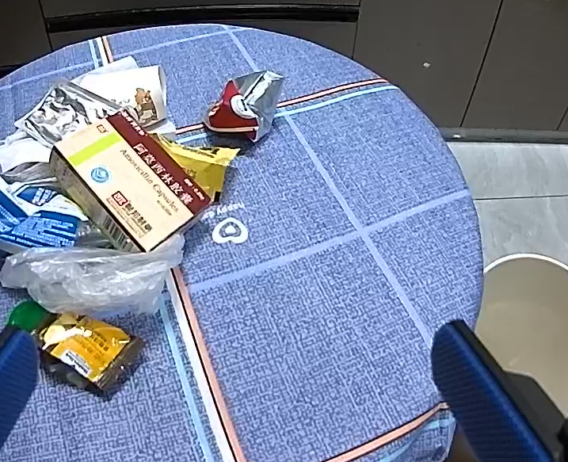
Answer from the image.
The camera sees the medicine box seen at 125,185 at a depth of 336 mm.
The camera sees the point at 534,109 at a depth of 1212 mm.
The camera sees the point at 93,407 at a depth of 295 mm.
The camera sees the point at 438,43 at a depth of 1032 mm.
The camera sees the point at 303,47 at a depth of 550 mm.
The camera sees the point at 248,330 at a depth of 340 mm.
